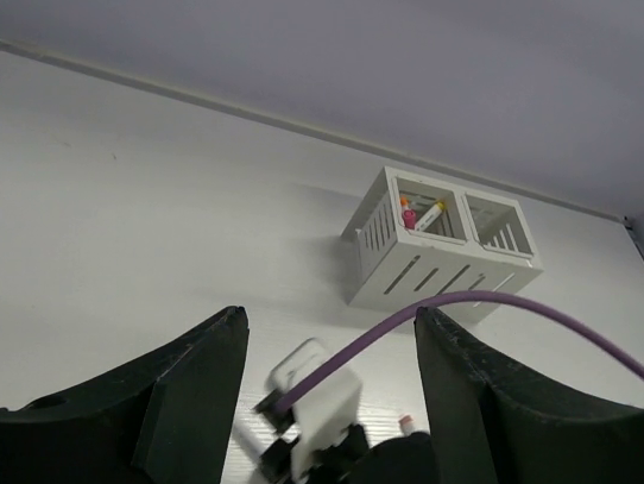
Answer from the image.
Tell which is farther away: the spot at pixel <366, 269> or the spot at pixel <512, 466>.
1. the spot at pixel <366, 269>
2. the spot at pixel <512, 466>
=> 1. the spot at pixel <366, 269>
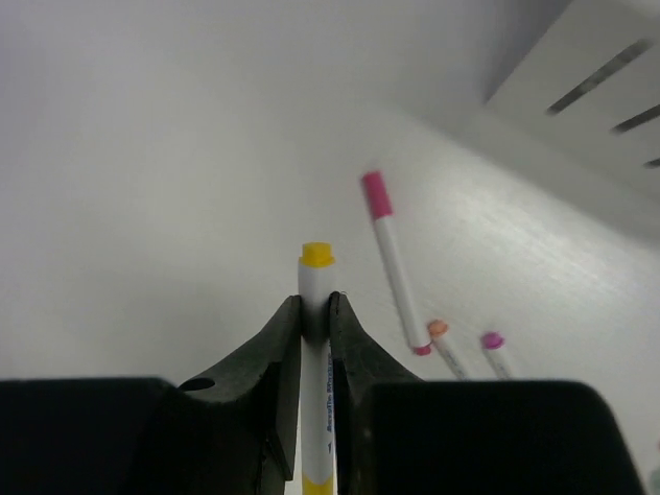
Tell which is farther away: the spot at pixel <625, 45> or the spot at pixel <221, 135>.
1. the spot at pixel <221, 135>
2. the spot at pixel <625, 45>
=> 1. the spot at pixel <221, 135>
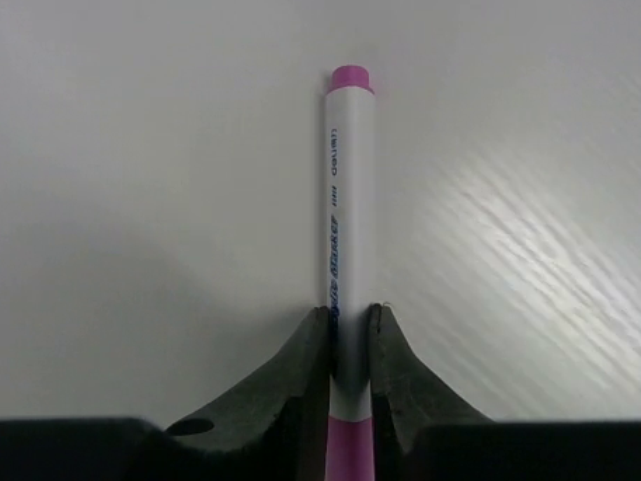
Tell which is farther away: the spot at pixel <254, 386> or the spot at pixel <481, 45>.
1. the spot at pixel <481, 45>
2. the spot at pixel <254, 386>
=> 1. the spot at pixel <481, 45>
